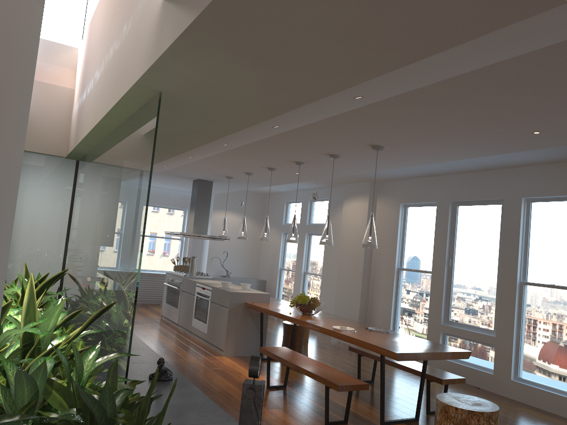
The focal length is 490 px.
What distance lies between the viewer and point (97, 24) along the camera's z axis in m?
4.60

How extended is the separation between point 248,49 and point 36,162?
14.8 feet

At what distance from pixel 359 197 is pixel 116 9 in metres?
5.45

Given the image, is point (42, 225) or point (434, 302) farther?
point (434, 302)

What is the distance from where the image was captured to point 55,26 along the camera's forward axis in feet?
23.0

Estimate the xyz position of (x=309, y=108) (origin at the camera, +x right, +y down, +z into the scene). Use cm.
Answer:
(16, -64, 300)

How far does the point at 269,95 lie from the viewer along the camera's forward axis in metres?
2.69

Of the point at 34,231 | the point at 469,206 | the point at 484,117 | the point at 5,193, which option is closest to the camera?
the point at 5,193

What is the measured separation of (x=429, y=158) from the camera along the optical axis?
5079mm

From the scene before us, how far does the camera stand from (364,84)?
244 centimetres

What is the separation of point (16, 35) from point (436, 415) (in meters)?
3.71

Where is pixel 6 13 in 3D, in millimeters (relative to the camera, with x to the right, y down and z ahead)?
(-991, -714, 1756)

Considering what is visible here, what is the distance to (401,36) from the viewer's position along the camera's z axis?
1837 mm

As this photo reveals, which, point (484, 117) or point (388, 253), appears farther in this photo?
point (388, 253)

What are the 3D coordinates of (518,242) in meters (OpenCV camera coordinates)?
(2.78, 0.36, 5.80)

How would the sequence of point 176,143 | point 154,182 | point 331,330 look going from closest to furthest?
point 176,143
point 331,330
point 154,182

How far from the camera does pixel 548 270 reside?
219 inches

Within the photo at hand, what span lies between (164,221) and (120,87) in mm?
8185

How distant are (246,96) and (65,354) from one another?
1817 mm

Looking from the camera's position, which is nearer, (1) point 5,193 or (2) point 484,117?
(1) point 5,193

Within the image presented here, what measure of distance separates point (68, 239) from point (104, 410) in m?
4.24

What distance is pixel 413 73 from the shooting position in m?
2.39

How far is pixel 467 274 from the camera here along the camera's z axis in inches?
254
